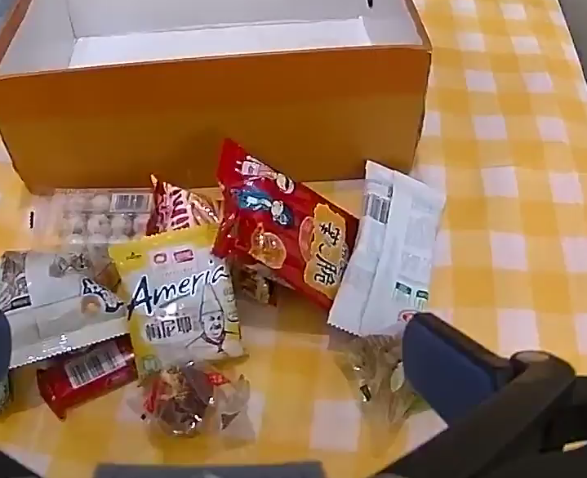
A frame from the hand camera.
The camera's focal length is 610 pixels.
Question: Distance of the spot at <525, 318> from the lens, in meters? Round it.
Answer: 0.38

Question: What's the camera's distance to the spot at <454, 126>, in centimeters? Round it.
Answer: 48

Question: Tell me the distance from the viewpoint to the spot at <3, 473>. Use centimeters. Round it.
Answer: 6

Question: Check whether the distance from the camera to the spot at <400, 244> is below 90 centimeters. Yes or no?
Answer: yes

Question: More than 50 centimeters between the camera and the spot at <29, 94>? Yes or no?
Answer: no

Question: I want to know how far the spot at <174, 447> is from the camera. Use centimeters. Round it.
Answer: 33

